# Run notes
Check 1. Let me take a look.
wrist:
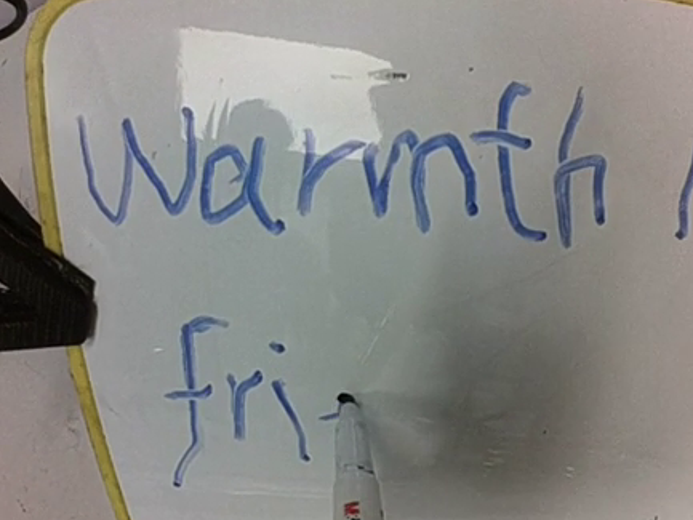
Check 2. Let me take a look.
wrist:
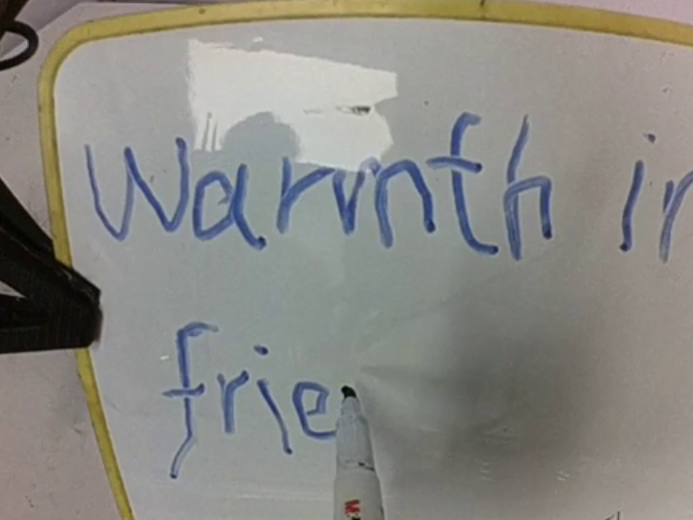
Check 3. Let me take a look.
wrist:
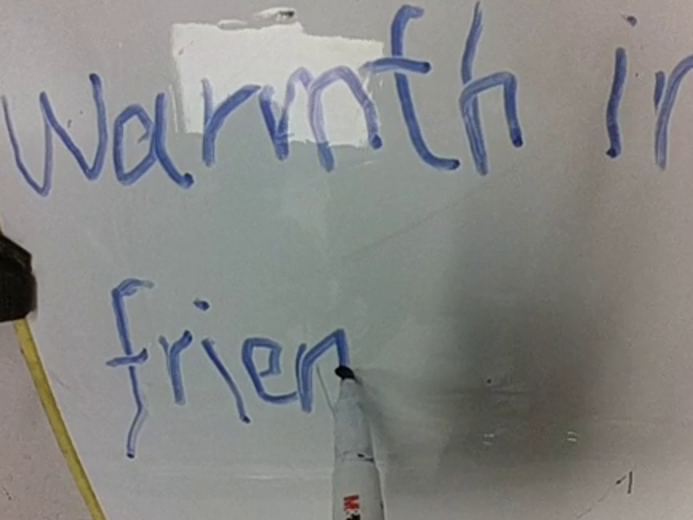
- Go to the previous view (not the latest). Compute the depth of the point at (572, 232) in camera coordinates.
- 13.6cm.
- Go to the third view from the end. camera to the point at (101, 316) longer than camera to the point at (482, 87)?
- Yes.
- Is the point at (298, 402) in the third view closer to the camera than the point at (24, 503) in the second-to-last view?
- Yes.
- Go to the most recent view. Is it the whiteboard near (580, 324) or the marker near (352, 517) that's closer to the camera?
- The marker.
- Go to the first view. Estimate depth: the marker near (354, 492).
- 10.5cm.
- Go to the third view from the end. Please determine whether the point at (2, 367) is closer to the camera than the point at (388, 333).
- No.
